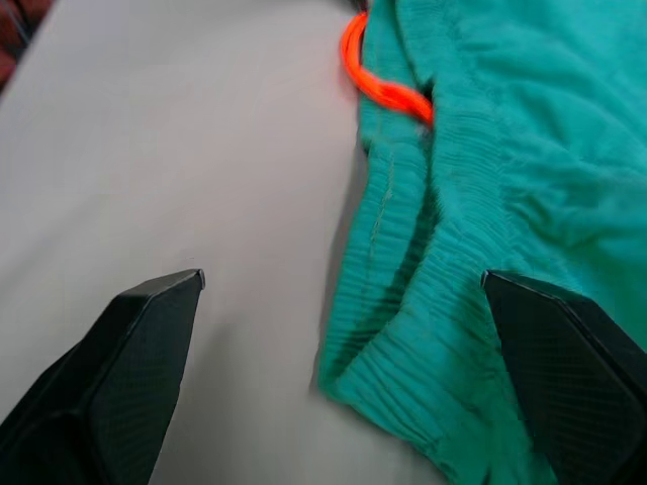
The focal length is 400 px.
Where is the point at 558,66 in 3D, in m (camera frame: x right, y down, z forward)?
(0.096, -0.071, 0.160)

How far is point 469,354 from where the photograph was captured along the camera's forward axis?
0.097 m

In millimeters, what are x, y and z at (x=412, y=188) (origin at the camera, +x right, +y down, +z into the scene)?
(28, -16, 125)

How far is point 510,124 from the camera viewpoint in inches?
5.71

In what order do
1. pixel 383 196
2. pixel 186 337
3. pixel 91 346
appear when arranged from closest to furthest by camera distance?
pixel 91 346, pixel 186 337, pixel 383 196

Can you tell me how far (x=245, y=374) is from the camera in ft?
0.332

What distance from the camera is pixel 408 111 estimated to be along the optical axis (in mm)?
154

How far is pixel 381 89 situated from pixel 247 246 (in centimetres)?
8.9

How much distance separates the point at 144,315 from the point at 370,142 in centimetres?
10.6

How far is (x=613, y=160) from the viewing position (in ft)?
0.439

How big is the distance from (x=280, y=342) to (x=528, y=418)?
0.060m

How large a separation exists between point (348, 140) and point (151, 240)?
0.082 metres

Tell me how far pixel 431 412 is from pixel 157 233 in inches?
3.72

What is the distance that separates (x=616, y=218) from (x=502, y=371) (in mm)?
56

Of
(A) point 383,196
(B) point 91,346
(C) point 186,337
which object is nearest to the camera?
(B) point 91,346

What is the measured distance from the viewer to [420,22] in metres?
0.177

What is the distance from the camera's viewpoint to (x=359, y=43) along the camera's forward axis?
18.8cm

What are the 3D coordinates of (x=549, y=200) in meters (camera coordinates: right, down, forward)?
(0.068, -0.012, 0.119)

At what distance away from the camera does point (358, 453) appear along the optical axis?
0.298 ft

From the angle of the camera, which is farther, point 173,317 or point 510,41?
point 510,41

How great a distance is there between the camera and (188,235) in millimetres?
126

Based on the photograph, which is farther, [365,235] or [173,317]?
[365,235]
